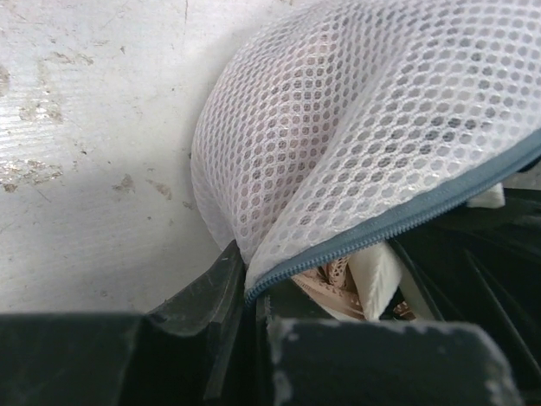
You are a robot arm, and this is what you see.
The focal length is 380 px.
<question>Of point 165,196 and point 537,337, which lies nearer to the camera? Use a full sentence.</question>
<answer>Of point 165,196 and point 537,337, the shallower in depth is point 537,337.</answer>
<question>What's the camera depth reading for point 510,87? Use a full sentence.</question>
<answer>Point 510,87 has a depth from the camera of 90 millimetres.</answer>
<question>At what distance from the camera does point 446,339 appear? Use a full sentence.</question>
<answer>The camera depth at point 446,339 is 32 millimetres.</answer>
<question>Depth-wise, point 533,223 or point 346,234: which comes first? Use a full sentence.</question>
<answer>Of point 346,234 and point 533,223, the one nearer the lens is point 346,234.</answer>
